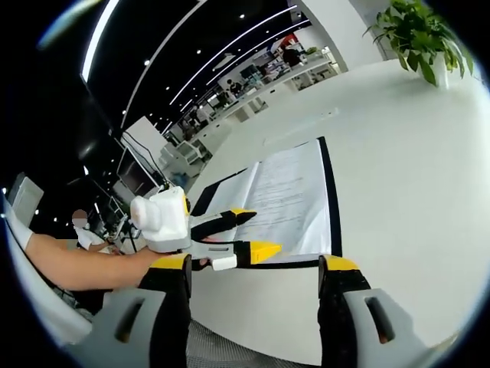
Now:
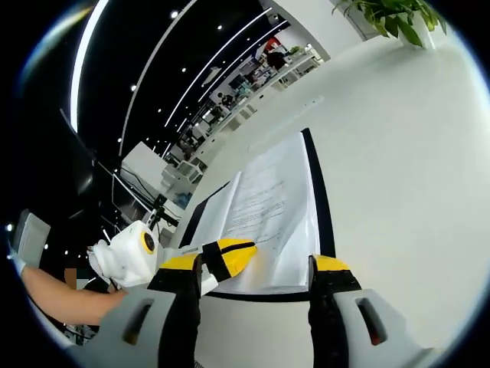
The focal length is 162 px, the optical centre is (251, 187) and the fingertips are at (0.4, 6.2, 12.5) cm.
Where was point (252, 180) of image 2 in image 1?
[271, 172]
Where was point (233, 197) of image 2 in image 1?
[252, 184]
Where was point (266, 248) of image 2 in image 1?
[288, 227]
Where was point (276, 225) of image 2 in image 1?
[295, 210]
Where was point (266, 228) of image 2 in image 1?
[287, 211]
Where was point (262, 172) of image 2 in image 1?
[282, 166]
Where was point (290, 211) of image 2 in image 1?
[309, 202]
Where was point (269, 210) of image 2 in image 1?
[288, 198]
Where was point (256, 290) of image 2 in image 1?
[277, 260]
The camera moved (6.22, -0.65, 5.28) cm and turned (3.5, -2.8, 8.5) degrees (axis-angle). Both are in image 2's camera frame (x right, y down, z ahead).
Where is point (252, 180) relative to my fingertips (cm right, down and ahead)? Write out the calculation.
Match in image 1: (271, 172)
Lens distortion: small
With the camera's turn undone = (271, 172) rotated by (-3.5, 2.8, -8.5) degrees = (277, 178)
Disparity in x = 277 - 252 = 25 px
Pixels from centre = 277 - 251 = 26 px
Depth = (focal length * move right - pixels from centre * move ahead) / disparity = (162 * 6.22 - 26 * 5.28) / 25 = (1007.64 - 137.28) / 25 = 870.36 / 25 = 34.8 cm
Right of the camera = (x - centre x) * depth / focal length = (252 - 251) * 34.8 / 162 = 0.2 cm
Down from the camera = (y - centre y) * depth / focal length = (180 - 187) * 34.8 / 162 = -1.5 cm
From the fingertips = (right, down, depth) - fingertips = (0.2, -1.5, 34.8) - (0.4, 6.2, 12.5) = (-0.2, -7.7, 22.3) cm
Is that point where the fingertips would close? no
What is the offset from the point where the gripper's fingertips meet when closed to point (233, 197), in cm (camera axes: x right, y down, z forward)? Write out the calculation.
Match in image 1: (252, 184)
Lens distortion: small
With the camera's turn undone = (252, 184) rotated by (-3.5, 2.8, -8.5) degrees = (260, 193)
Disparity in x = 260 - 233 = 27 px
Pixels from centre = 260 - 251 = 9 px
Depth = (focal length * move right - pixels from centre * move ahead) / disparity = (162 * 6.22 - 9 * 5.28) / 27 = (1007.64 - 47.52) / 27 = 960.12 / 27 = 35.6 cm
Right of the camera = (x - centre x) * depth / focal length = (233 - 251) * 35.6 / 162 = -4.0 cm
Down from the camera = (y - centre y) * depth / focal length = (197 - 187) * 35.6 / 162 = 2.2 cm
From the fingertips = (right, down, depth) - fingertips = (-4.0, 2.2, 35.6) - (0.4, 6.2, 12.5) = (-4.4, -4.0, 23.1) cm
Is that point where the fingertips would close? no
